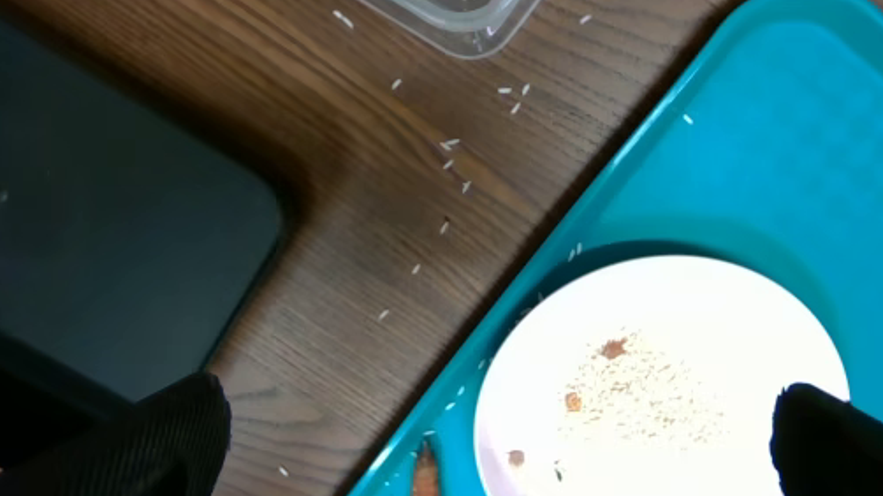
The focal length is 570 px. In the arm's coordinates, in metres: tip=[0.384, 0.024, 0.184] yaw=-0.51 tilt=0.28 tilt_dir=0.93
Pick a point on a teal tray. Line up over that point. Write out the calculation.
Teal tray: at (820, 166)
Going straight down, the gripper lands at: (487, 202)
Error right in the picture ≈ 0.163 m
Error up in the picture ≈ 0.019 m
Picture right, in the arm's axes = (cos(yaw), sin(yaw)) = (cos(-0.51), sin(-0.51)) = (0.873, -0.488)
Picture up, in the arm's axes = (-sin(yaw), cos(yaw)) = (0.488, 0.873)
Move = error right × picture right + error up × picture up = 0.163 × (0.873, -0.488) + 0.019 × (0.488, 0.873) = (0.152, -0.063) m
Target = tip + move = (0.384, 0.024) + (0.152, -0.063) = (0.536, -0.039) m
Distance to move = √(0.152² + (-0.063)²) = 0.165 m
Lined up already (within 0.02 m)? 0.165 ≥ 0.02, so no
